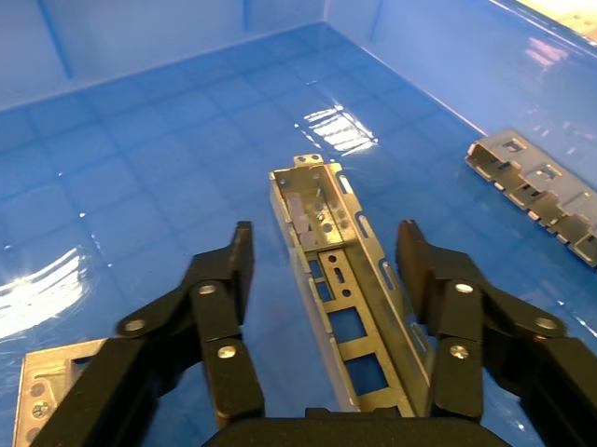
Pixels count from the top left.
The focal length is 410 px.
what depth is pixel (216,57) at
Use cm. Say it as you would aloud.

twenty-eight centimetres

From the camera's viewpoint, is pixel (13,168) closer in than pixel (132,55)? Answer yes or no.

yes

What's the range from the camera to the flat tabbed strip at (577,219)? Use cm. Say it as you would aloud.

twenty centimetres

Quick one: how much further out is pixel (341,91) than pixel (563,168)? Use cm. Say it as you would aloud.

five centimetres

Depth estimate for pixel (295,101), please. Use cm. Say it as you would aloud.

twenty-six centimetres

